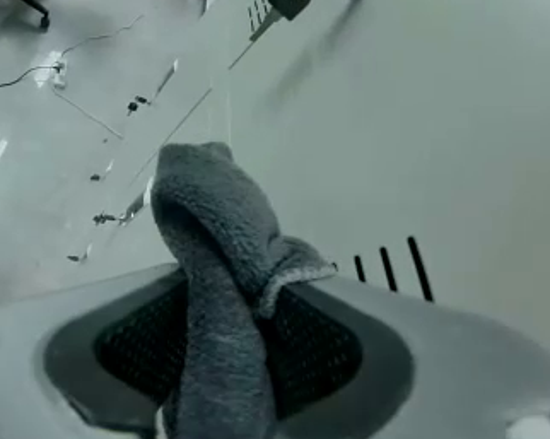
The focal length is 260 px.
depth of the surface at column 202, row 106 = 25.5 cm
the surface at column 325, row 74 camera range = 13.0 cm
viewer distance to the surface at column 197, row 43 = 34.9 cm
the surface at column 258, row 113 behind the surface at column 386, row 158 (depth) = 7.1 cm
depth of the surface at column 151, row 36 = 141.7 cm
